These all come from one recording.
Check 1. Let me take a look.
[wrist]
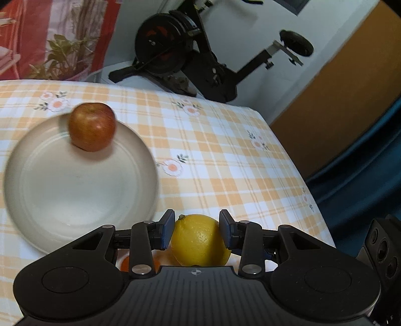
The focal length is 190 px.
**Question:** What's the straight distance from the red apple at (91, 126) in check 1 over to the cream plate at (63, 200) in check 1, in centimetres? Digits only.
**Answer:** 9.2

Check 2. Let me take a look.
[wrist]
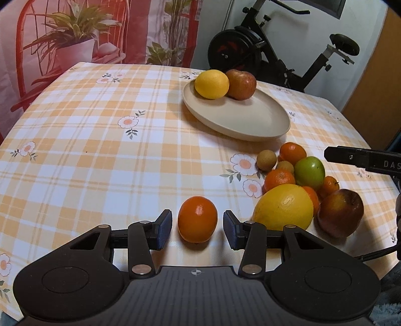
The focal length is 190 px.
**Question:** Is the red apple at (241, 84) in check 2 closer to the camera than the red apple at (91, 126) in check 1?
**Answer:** No.

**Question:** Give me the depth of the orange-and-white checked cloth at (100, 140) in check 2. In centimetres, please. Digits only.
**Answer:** 22.7

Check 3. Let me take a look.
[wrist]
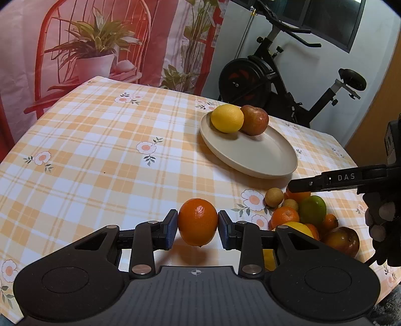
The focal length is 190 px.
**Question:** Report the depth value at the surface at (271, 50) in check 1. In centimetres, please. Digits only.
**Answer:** 80.7

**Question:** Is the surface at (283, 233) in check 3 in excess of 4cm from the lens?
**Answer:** Yes.

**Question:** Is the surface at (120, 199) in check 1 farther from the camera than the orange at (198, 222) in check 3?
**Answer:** Yes.

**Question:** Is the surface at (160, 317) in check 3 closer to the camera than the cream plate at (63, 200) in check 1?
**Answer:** Yes.

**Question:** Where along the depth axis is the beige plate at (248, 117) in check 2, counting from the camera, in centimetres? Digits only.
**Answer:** 31.5

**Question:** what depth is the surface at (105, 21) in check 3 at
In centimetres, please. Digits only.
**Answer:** 37.8

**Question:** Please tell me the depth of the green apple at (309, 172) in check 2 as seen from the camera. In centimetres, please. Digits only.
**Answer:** 20.8

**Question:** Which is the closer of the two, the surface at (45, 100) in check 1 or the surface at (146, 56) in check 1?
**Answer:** surface at (45, 100) in check 1

